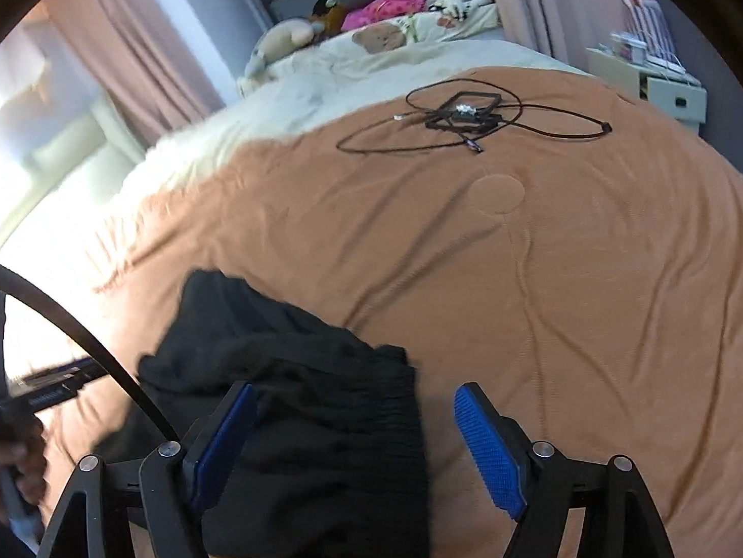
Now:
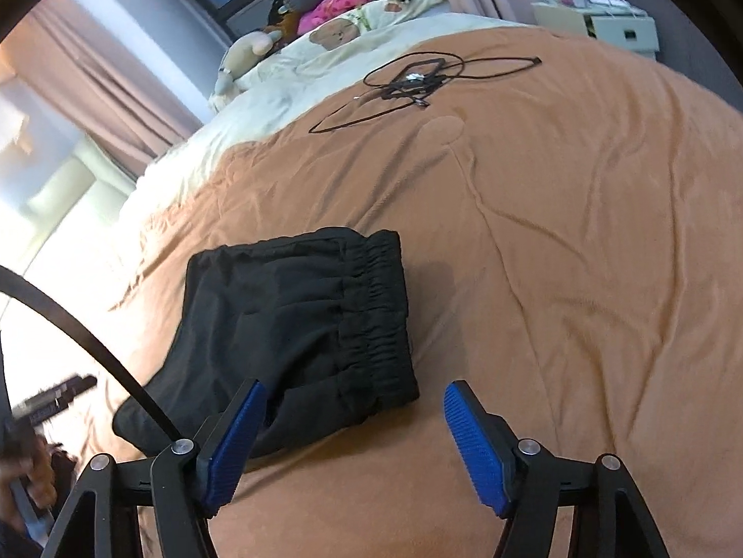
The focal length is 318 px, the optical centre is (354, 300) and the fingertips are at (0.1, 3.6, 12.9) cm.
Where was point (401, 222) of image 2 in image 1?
[434, 306]
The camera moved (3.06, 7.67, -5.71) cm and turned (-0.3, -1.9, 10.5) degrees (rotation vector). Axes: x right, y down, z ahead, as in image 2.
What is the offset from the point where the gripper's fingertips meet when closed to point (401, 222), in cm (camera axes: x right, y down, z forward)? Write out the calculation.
Same point in image 1: (434, 306)
Lens distortion: small
Corrected for the turn = (434, 306) rotated by (0.3, 1.9, -10.5) degrees = (445, 289)
Shift in y = 289 − 222 = 67 px
Pixels from centre = 289 − 300 = -11 px
Depth = (focal length × move down − pixels from centre × move ahead) / shift = (318 × 7.67 − (-11) × (-5.71)) / 67 = (2439.06 − 62.81) / 67 = 2376.25 / 67 = 35.5 cm
Right of the camera ≈ 5.4 cm
Down from the camera ≈ -9.0 cm
From the fingertips = (right, down, depth) − fingertips = (5.4, -9.0, 35.5) − (0.1, 3.6, 12.9) = (5.3, -12.6, 22.6) cm
Between the fingers? no
